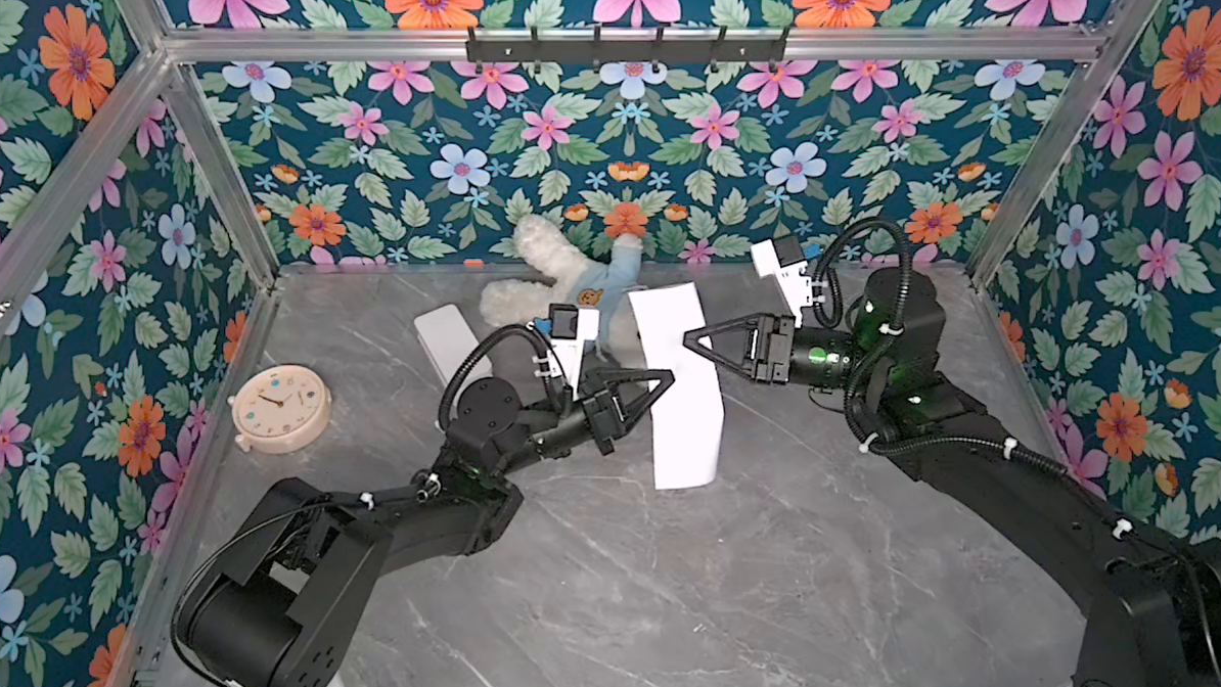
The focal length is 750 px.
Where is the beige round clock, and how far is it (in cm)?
(277, 408), 102.4 cm
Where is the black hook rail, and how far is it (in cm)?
(535, 50), 93.5 cm
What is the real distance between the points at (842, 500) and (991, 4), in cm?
64.4
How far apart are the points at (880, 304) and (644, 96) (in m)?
0.529
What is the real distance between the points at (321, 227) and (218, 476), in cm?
41.8
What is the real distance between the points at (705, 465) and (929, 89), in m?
0.633
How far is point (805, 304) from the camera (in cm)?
72.1
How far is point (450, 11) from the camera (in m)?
0.928
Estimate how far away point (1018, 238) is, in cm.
117.8
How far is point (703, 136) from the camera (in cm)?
107.9
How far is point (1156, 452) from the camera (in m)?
0.906
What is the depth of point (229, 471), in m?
1.017
